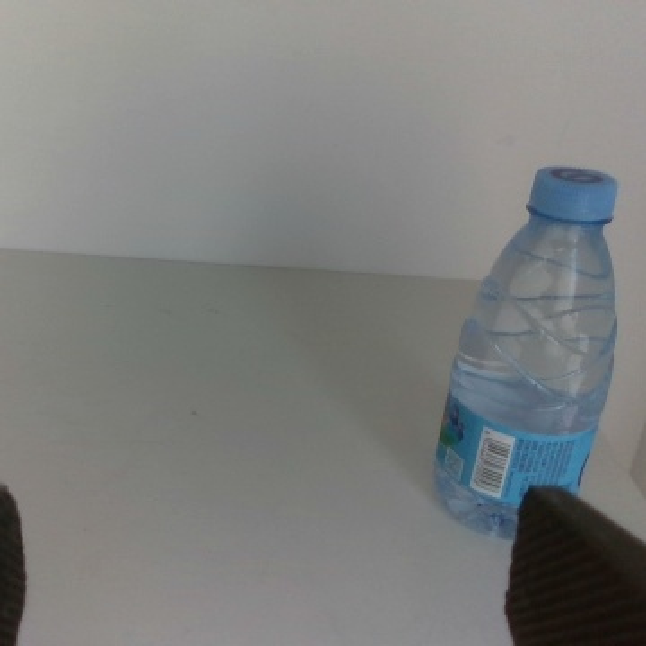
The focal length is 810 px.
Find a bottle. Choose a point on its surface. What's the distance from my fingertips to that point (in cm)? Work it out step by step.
Where the fingertips would meet: at (275, 538), depth ≈ 11.9 cm
Bottle: at (530, 377), depth ≈ 33.8 cm
Forward = object depth - fingertip depth = 33.8 - 11.9 = 21.9 cm
Right of the fingertips ≈ 11.8 cm
Down from the fingertips ≈ -0.8 cm
Total distance = √(forward² + right² + down²) = √(21.9² + 11.8² + (-0.8)²) = 24.9 cm
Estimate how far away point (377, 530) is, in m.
0.380
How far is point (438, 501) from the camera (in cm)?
40.1
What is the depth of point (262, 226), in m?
0.635
